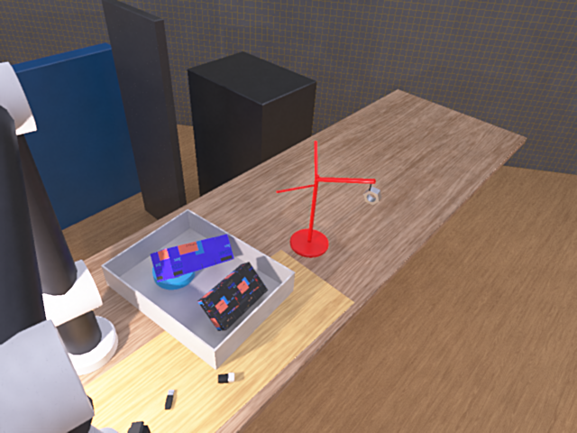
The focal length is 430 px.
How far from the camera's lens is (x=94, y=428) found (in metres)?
0.473

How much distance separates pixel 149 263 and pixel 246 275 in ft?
1.014

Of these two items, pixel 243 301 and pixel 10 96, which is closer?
pixel 10 96

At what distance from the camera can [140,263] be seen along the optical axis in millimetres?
1223

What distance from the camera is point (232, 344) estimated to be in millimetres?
1004

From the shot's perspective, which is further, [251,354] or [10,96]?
[251,354]

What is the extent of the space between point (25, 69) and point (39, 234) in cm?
154.9

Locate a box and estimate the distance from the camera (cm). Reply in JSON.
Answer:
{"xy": [191, 257], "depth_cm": 108.6}

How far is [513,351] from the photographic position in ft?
6.632

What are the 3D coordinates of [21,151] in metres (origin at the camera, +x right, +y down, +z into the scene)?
(-0.424, -0.104, 0.688)

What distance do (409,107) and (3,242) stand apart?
1920 mm

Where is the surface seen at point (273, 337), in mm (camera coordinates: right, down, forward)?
(-37, 298, 1067)

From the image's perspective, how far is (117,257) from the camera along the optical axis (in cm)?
114.5

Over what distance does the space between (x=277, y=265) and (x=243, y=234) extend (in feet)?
0.735

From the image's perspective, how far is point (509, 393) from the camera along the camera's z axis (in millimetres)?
1859

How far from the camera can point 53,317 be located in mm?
842

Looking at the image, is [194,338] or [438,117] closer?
[194,338]

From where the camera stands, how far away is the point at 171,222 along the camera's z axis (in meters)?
1.264
